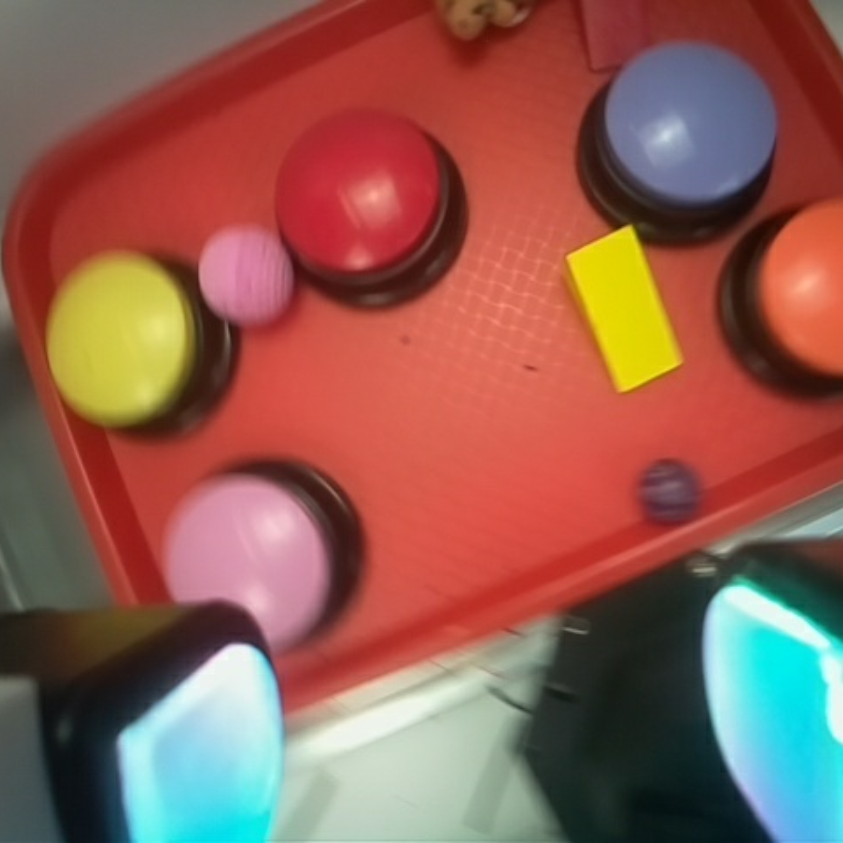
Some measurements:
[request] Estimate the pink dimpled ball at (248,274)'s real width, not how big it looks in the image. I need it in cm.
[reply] 4.0cm
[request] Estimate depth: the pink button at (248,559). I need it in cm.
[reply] 23.4cm
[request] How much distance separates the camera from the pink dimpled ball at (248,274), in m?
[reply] 0.243m
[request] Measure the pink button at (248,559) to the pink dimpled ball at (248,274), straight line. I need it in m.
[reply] 0.119m
